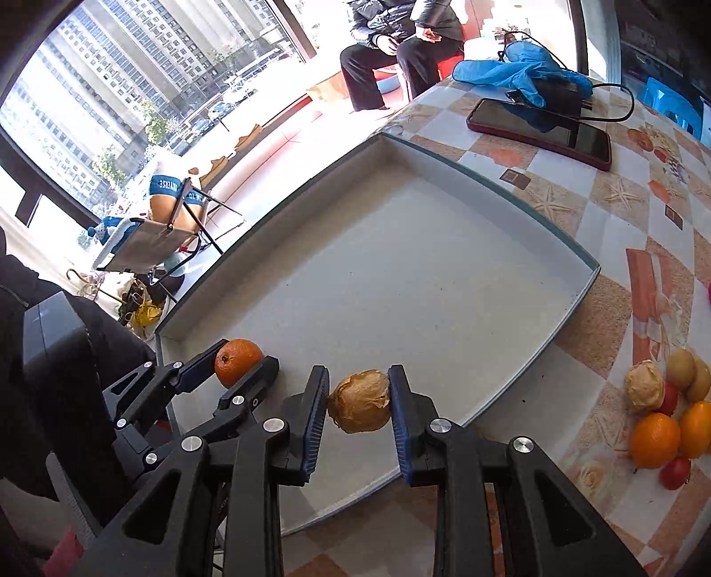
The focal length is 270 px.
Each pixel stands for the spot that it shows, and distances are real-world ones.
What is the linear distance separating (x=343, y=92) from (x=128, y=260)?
4.793 ft

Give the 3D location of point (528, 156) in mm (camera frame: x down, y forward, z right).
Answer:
(-136, 192, 158)

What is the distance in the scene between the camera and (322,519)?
12.7cm

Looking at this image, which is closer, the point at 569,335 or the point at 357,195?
the point at 569,335

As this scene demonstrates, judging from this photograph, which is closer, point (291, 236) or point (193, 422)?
point (193, 422)

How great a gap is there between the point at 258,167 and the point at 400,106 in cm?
95.3

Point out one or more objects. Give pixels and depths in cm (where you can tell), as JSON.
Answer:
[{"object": "blue cloth", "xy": [525, 76]}, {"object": "mandarin", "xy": [238, 362], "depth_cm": 16.1}, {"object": "red case", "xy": [540, 133], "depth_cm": 18.8}, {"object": "wrinkled tan fruit", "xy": [360, 402], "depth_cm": 10.4}]

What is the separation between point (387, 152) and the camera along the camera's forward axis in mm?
225

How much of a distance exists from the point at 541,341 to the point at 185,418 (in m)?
0.264

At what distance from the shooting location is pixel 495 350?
14.3cm

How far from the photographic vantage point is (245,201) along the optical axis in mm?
1392

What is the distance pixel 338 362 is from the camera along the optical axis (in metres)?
0.175

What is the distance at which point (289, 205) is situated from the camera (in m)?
0.219

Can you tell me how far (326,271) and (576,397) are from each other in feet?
0.637

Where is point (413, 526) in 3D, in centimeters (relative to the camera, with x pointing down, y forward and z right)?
(12.8, 11.7, 3.2)

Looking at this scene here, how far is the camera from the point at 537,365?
13.1 centimetres

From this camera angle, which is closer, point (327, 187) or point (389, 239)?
point (389, 239)

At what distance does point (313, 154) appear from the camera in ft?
4.366
